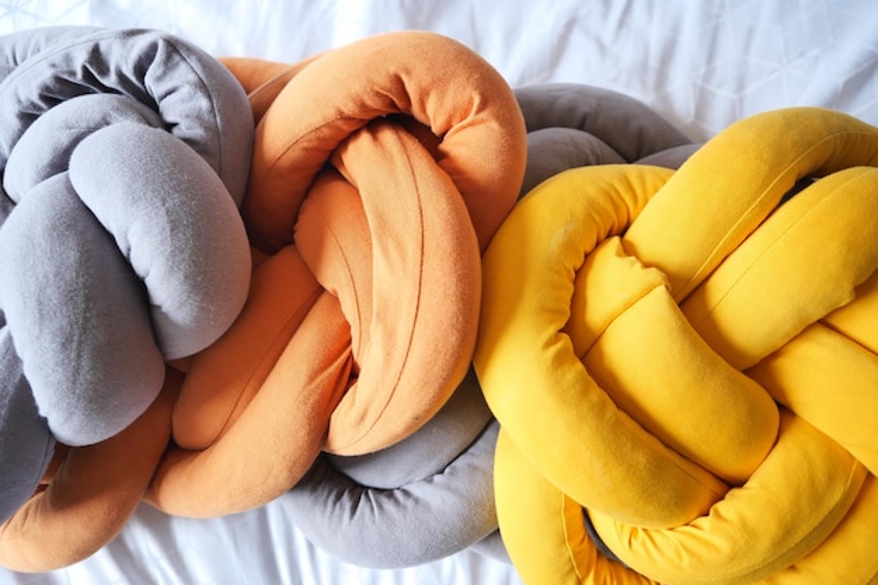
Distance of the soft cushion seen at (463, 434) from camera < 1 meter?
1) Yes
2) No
1)
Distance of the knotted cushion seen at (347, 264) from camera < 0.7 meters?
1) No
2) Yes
2)
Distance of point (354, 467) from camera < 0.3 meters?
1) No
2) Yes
1)
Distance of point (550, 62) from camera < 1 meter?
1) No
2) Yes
2)
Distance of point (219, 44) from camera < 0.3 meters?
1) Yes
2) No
2)
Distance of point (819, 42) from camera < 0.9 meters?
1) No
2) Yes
2)
